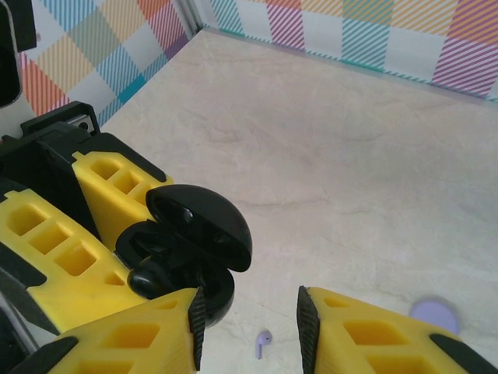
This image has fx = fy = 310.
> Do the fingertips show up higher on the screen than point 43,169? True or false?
False.
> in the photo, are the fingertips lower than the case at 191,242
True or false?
True.
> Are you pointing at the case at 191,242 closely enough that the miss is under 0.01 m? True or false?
False.
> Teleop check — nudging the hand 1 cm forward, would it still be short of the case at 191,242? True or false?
True.
